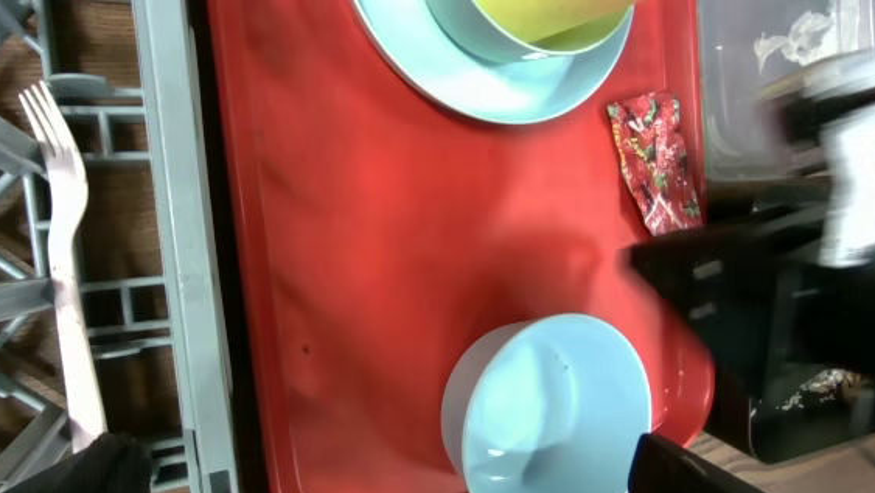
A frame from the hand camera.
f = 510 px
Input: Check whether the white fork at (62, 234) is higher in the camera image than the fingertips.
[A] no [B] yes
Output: [B] yes
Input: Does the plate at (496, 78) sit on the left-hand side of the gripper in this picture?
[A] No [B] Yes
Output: [A] No
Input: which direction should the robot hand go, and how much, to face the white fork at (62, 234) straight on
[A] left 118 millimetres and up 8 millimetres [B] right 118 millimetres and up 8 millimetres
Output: [A] left 118 millimetres and up 8 millimetres
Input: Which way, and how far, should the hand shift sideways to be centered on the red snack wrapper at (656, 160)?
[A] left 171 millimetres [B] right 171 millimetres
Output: [B] right 171 millimetres
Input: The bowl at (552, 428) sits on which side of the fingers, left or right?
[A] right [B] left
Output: [A] right
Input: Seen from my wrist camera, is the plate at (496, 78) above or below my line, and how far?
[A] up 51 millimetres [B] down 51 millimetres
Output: [A] up 51 millimetres
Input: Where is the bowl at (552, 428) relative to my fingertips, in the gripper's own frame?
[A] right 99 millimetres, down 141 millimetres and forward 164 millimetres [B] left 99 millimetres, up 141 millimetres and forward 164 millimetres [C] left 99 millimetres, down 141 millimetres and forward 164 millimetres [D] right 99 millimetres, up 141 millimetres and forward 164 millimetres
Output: [A] right 99 millimetres, down 141 millimetres and forward 164 millimetres
